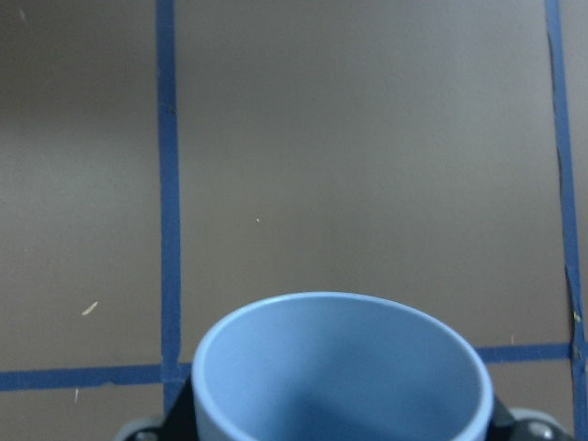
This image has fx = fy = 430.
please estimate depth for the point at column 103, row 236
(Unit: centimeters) Looks like 23.1 centimeters.
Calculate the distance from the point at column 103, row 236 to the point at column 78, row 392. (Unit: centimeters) Just about 8.2 centimeters.
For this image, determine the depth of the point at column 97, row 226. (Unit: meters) 0.230 meters.
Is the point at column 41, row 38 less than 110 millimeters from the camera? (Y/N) N
